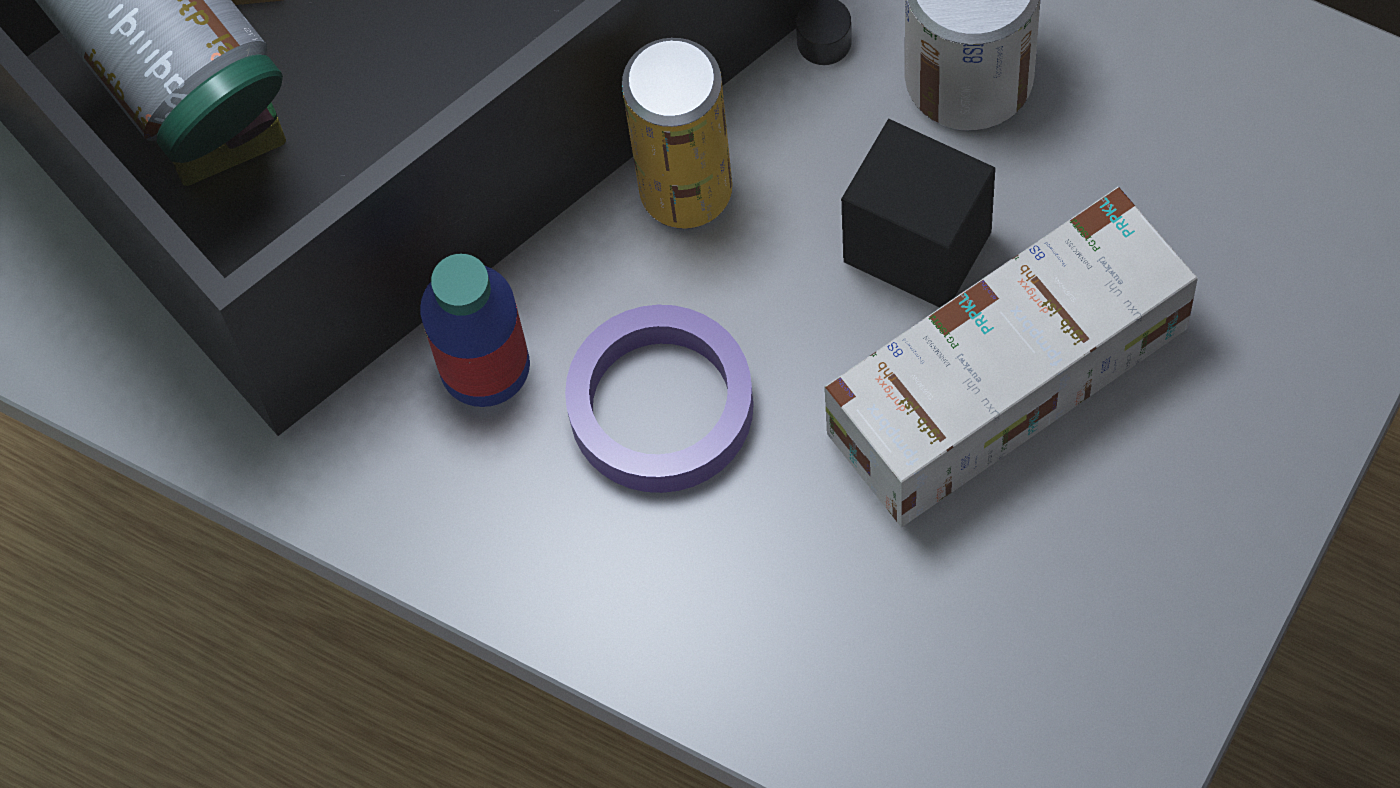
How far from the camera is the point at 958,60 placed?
5.894ft

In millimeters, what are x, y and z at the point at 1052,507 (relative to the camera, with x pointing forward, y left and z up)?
(1785, -191, -62)

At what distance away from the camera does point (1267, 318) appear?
182.1cm

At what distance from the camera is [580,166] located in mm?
1842

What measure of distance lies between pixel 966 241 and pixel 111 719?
0.906 meters

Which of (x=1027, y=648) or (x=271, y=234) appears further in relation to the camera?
(x=271, y=234)

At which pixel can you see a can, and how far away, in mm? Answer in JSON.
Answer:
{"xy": [678, 132], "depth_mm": 1749}

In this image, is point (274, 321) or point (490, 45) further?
point (490, 45)

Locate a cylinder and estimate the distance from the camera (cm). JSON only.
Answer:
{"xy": [823, 31], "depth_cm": 187.8}

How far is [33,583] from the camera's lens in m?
2.459

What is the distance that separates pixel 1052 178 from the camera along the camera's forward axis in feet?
6.107

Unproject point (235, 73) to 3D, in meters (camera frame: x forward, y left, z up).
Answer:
(1.737, 0.245, 0.169)

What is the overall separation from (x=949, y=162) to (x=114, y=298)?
479mm

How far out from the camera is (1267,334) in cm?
181.7

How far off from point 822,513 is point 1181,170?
0.946 ft

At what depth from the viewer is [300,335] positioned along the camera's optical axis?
69.04 inches

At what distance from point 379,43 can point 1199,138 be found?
0.476 metres

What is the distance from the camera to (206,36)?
5.697 feet
